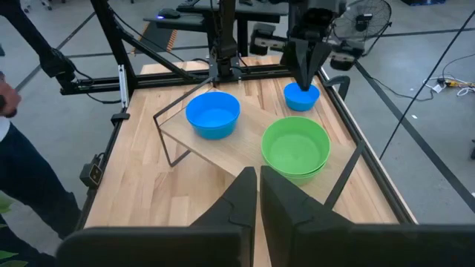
Q: From fingertips to the green bowl at (295, 140), what's the distance? [m] Format: JSON
A: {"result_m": 0.386}
